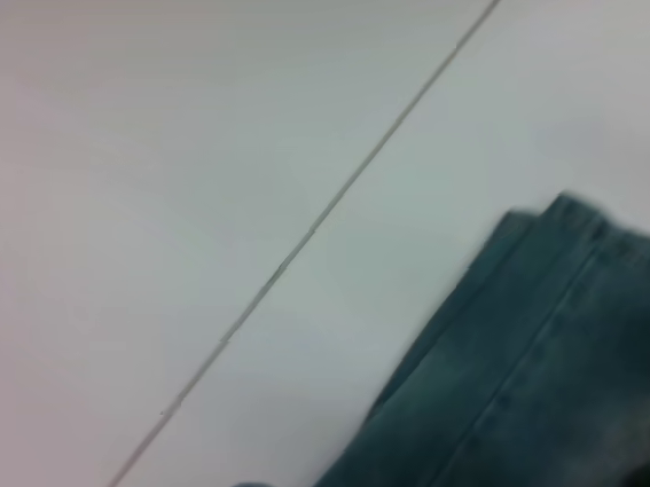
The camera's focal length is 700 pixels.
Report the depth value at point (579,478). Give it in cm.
36.0
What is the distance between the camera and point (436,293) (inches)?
17.5
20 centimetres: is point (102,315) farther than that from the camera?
Yes
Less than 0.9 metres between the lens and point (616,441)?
Yes
